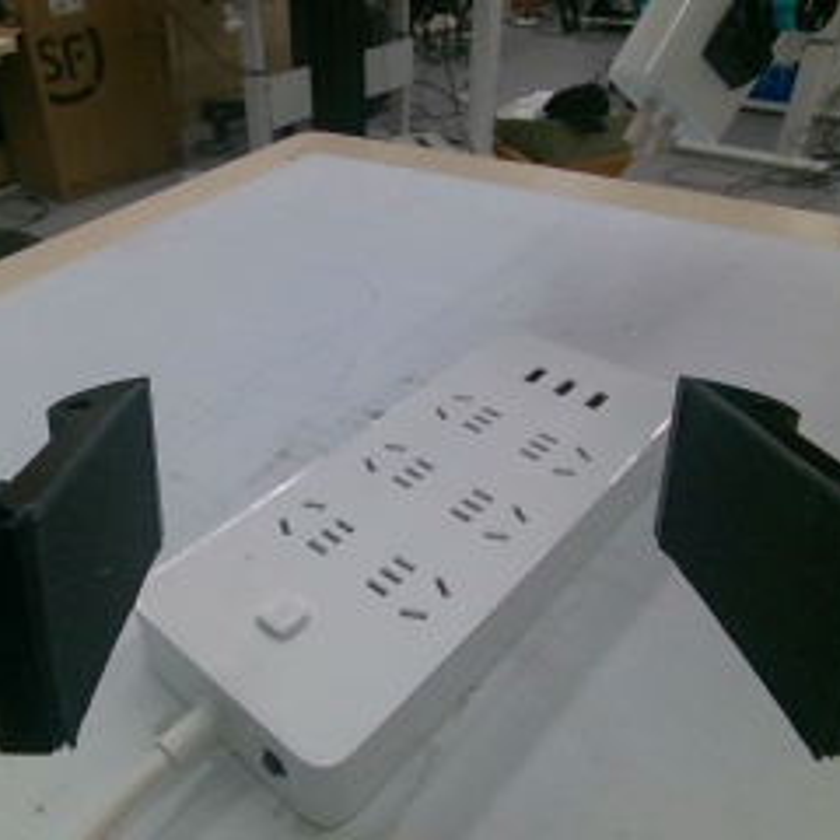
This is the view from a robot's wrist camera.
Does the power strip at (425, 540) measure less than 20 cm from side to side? yep
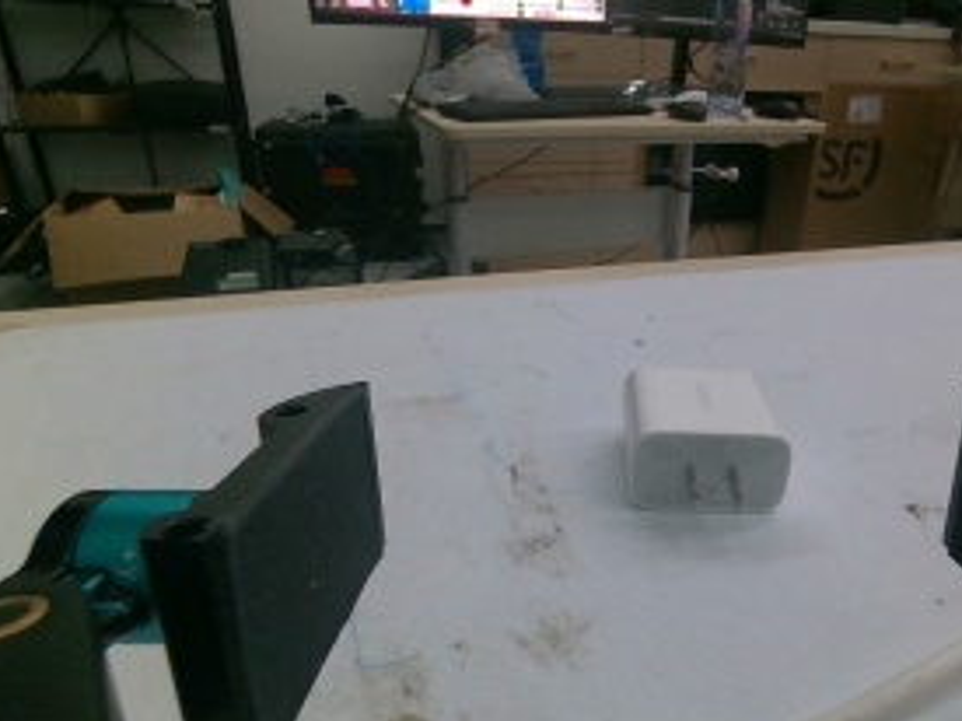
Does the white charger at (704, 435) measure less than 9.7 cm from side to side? yep
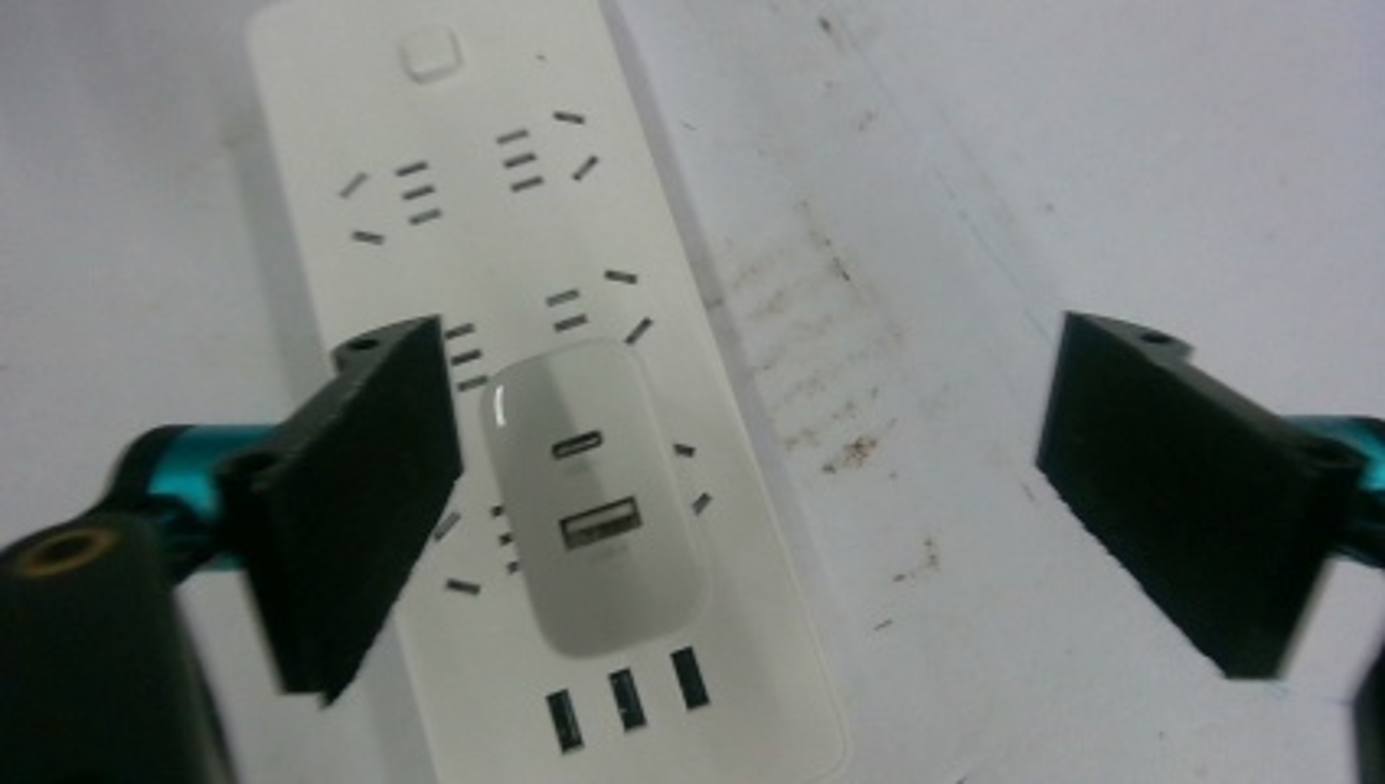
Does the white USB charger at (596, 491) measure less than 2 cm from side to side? nope
